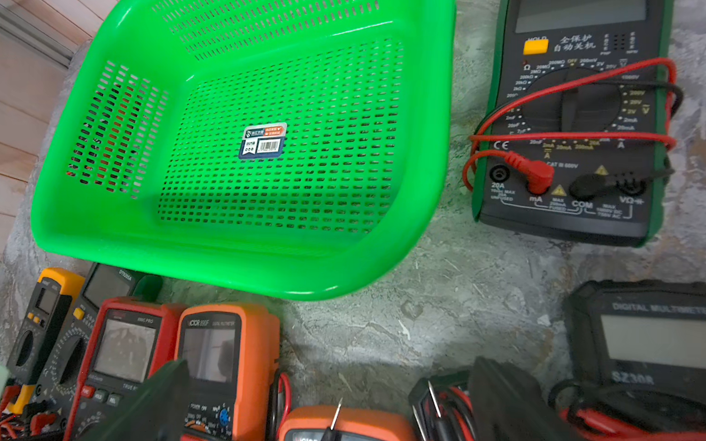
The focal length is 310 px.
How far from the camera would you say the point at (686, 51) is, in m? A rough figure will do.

0.19 metres

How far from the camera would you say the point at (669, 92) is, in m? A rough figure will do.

0.17 metres

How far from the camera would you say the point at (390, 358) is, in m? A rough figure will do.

0.22 metres

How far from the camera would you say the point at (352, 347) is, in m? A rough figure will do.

0.23 metres

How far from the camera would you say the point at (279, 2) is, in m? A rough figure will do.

0.28 metres

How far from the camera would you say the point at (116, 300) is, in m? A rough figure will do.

0.26 metres

